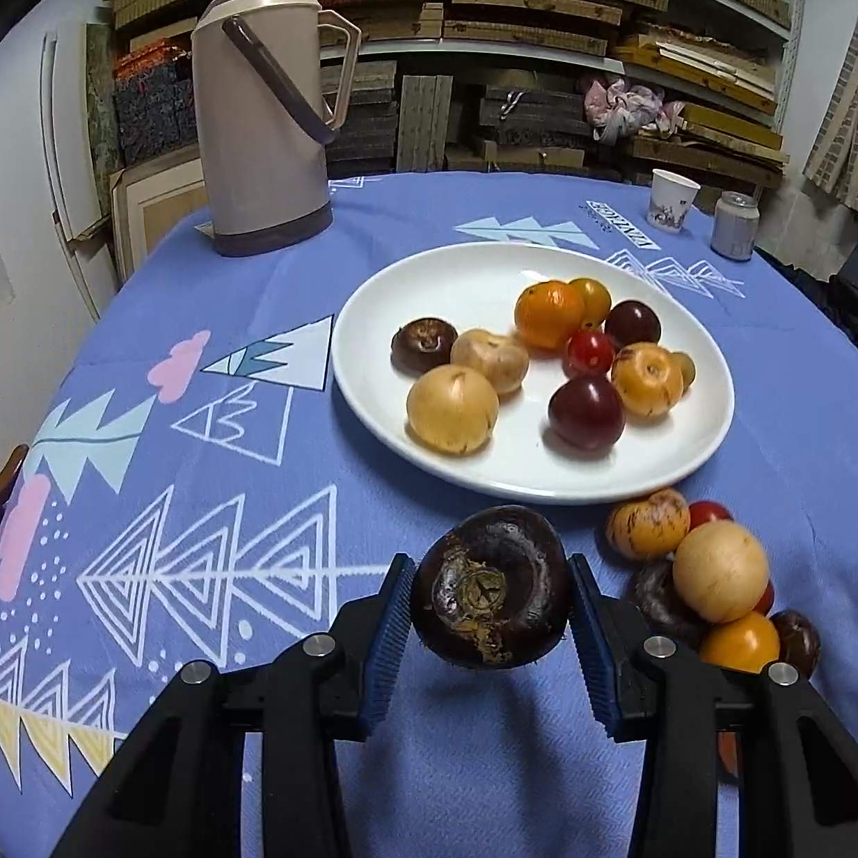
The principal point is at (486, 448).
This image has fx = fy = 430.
- What are the camera-frame x, y, z coordinates of the paper cup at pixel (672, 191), in centimetres? The axes are x forward, y right, z up.
= (47.4, 25.2, 36.8)
